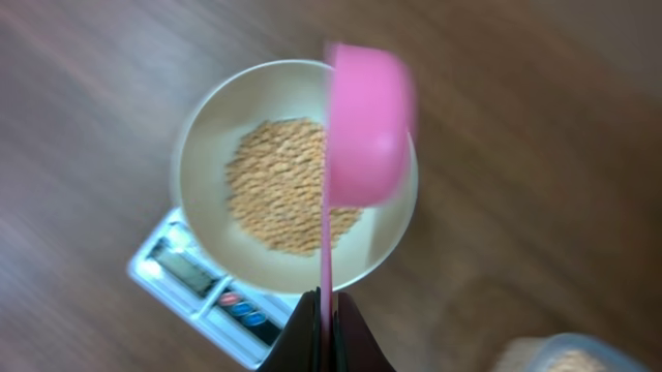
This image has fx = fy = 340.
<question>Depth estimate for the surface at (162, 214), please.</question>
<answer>319 mm</answer>
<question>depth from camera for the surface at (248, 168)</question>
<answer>282 mm</answer>
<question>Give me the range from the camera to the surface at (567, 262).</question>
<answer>349 mm</answer>
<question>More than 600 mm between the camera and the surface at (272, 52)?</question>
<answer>No</answer>
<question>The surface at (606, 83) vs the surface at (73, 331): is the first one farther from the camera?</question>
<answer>Yes</answer>
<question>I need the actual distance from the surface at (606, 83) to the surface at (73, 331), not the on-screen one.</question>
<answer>611 mm</answer>
